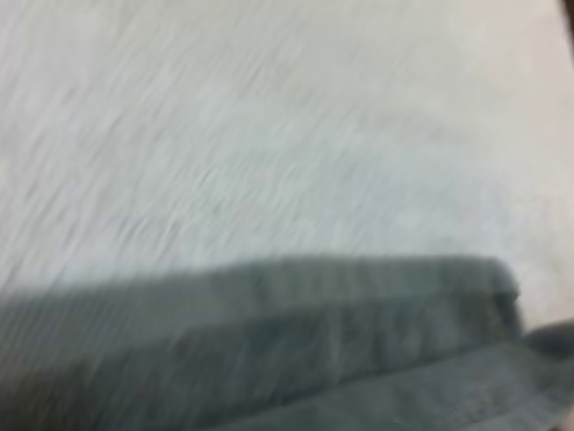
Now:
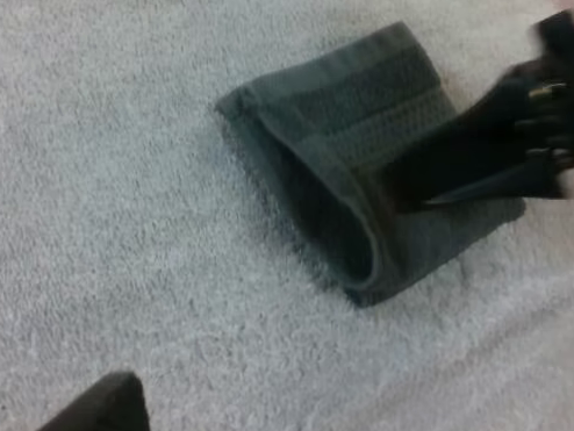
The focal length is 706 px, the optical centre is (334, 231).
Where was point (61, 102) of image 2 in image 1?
[112, 142]
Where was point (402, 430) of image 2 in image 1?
out of view
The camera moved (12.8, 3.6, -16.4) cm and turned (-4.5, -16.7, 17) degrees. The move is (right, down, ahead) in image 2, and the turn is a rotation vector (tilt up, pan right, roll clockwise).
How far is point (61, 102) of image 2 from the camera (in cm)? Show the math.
In image 1: (112, 142)
Lens distortion: small
Corrected for the turn = (112, 142) rotated by (4.5, 16.7, -17) degrees = (297, 128)
Disparity in x = 297 − 61 = 236 px
Pixels from centre = 297 − 334 = -37 px
Depth = (focal length × move right − pixels from centre × move ahead) ÷ disparity = (706 × 12.8 − (-37) × (-16.4)) ÷ 236 = (9036.8 − 606.8) ÷ 236 = 8430 ÷ 236 = 35.7 cm
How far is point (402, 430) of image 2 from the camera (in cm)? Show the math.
In image 1: out of view, so can't triangulate
Depth ≈ 37.5 cm
